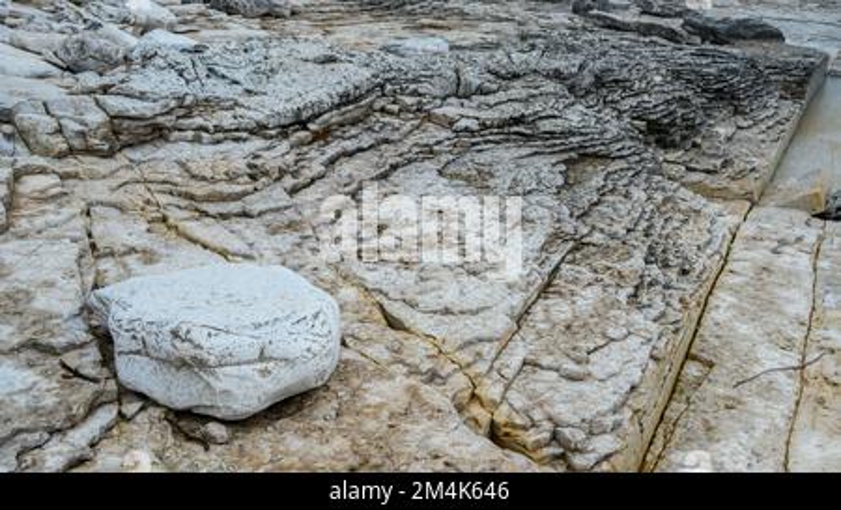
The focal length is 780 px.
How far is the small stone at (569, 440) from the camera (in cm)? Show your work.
Endpoints: (555, 438), (587, 438)
Real size ~ 11.8 cm
Size in pixels = 587 - 555 = 32 px
Distance = focal length * real size / size in pixels = 780 * 11.8 / 32 = 287.6 cm
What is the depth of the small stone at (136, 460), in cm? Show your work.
Endpoints: (122, 461), (153, 461)
Real size ~ 9.5 cm
Size in pixels = 153 - 122 = 31 px
Distance = focal length * real size / size in pixels = 780 * 9.5 / 31 = 239.0 cm
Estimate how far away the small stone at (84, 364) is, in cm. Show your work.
Endpoints: (60, 362), (98, 346)
Real size ~ 14.2 cm
Size in pixels = sqrt((98 - 60)**2 + (362 - 346)**2) = 41 px
Distance = focal length * real size / size in pixels = 780 * 14.2 / 41 = 270.1 cm
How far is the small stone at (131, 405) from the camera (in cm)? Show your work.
Endpoints: (129, 392), (129, 419)
Real size ~ 8.9 cm
Size in pixels = 419 - 392 = 27 px
Distance = focal length * real size / size in pixels = 780 * 8.9 / 27 = 257.1 cm
